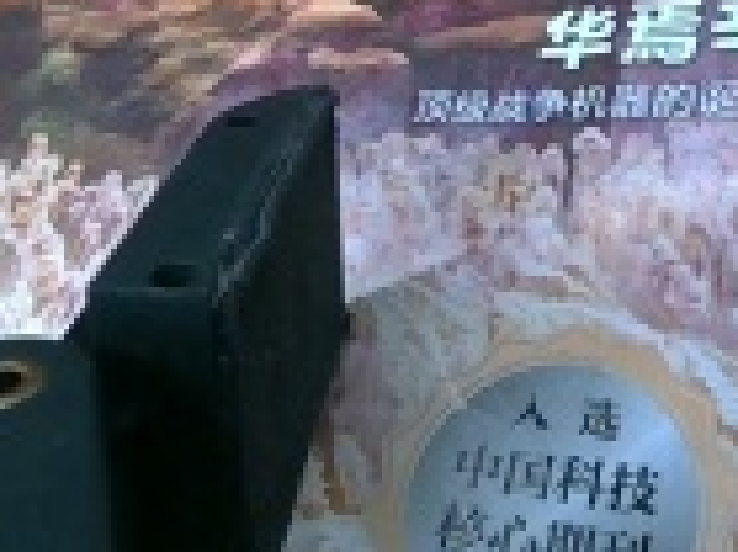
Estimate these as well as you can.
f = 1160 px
From this vantage point, how far off is point (363, 395)?
Approx. 9.4cm
Give the depth of point (284, 230) relative to the camera.
Approx. 7.7cm
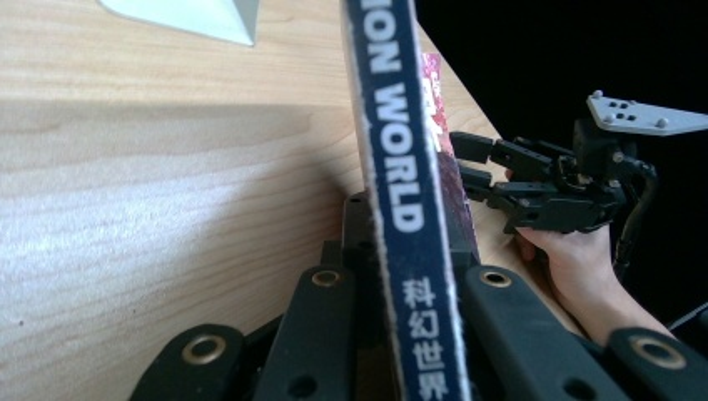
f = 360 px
From this vantage point, how far off is point (152, 244)?
Approx. 13.6cm
Give the depth of point (546, 192) relative to the camera.
Approx. 26.6cm
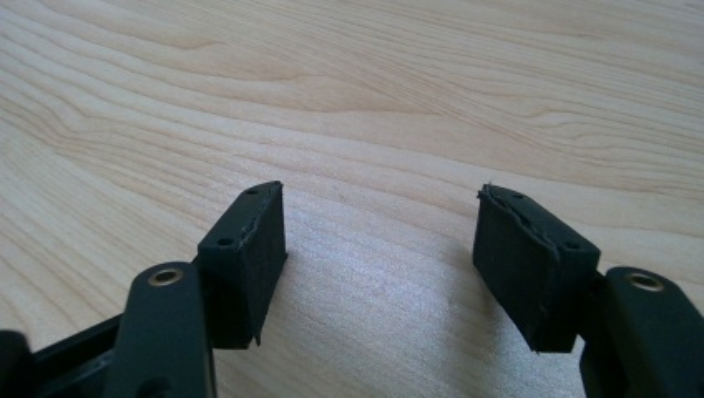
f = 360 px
From this vantage point, how far off is point (601, 221)?
Approx. 11.5cm
Give the depth of point (223, 357) relative to the camera.
Approx. 9.0cm
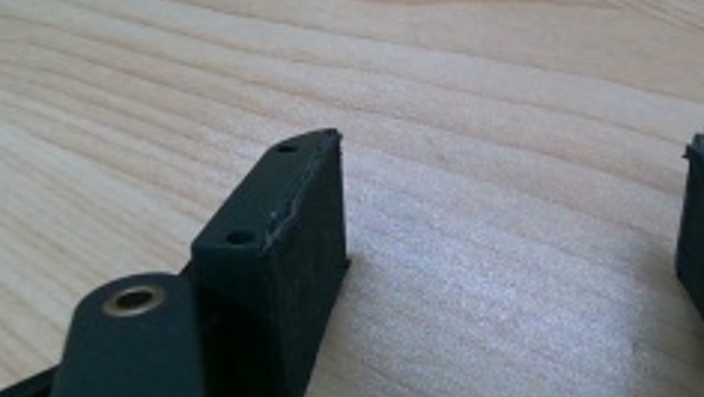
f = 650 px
From this vantage point, how far off is point (43, 1)?
Approx. 15.5cm
Give the depth of point (460, 222) relative to the camera.
Approx. 11.0cm
